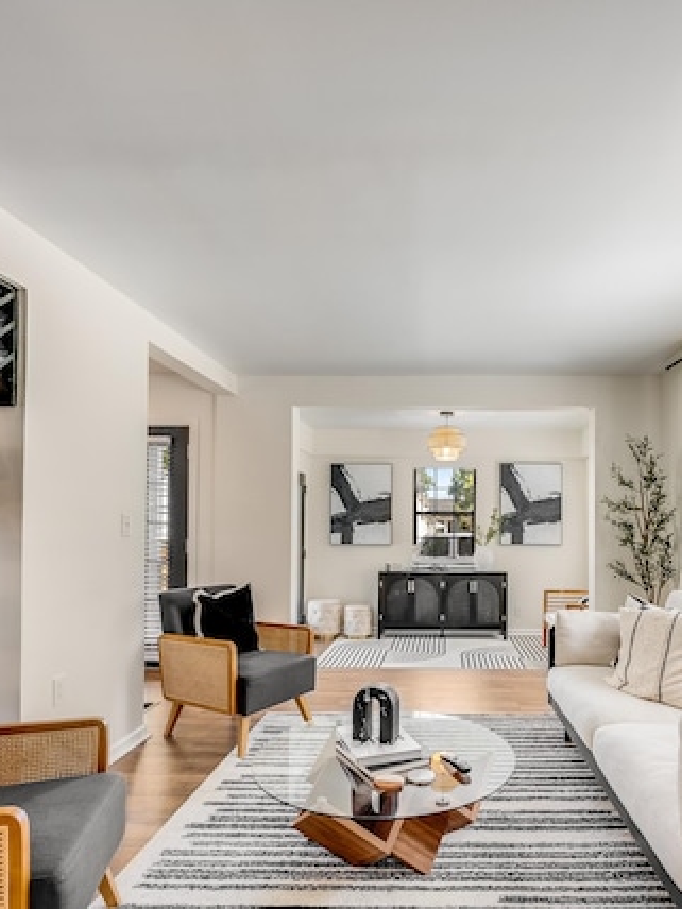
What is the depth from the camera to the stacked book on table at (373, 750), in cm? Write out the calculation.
Edges: (333, 747), (424, 750)
Physical span across the view ~ 33.5 cm
Apparent span = sqrt((424 - 333)**2 + (750 - 747)**2) = 91 px
Focal length ~ 780 px
Distance from the camera = focal length * physical span / apparent span = 780 * 33.5 / 91 = 287.1 cm
